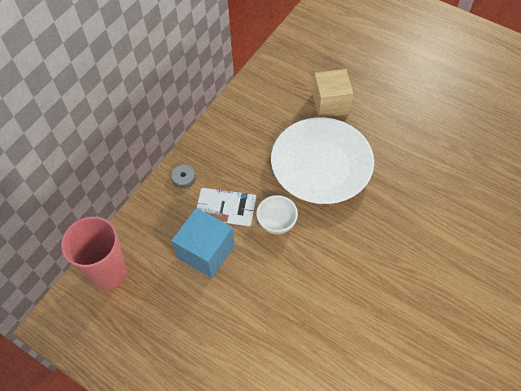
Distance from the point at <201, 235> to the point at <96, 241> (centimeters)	14
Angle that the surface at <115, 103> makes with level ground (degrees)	90
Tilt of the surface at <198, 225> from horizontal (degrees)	0
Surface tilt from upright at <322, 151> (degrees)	90
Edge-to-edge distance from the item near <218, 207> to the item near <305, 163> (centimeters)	4
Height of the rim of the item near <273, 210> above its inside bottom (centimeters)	2
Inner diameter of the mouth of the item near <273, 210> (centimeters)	5
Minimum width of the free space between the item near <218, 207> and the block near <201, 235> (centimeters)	1
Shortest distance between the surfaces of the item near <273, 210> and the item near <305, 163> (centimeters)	1
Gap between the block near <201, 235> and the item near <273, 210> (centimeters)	4
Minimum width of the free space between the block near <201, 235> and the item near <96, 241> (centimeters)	7
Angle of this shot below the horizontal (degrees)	60
